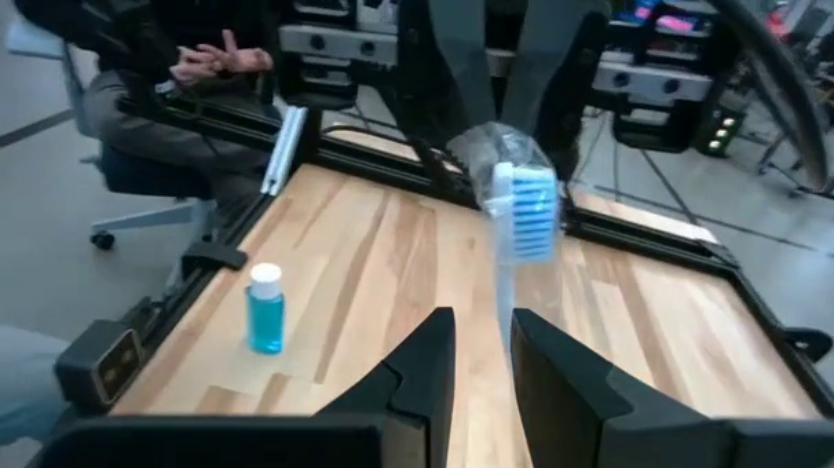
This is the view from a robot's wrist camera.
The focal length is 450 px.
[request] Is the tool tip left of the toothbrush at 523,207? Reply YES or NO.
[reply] YES
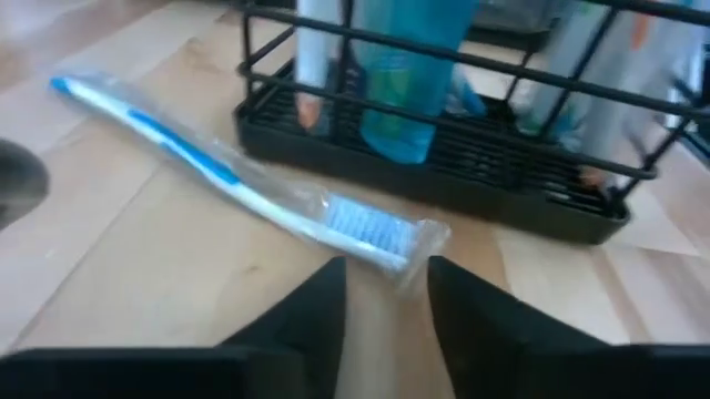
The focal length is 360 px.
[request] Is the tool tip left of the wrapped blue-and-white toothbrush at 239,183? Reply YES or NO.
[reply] NO
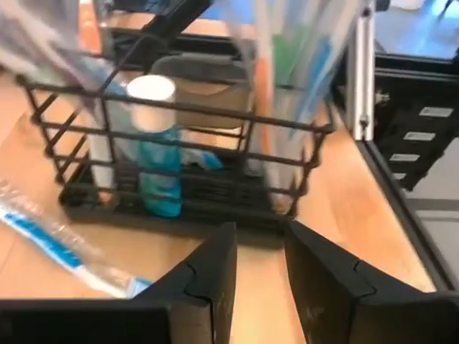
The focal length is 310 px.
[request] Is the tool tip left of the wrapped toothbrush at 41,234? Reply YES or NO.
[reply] NO
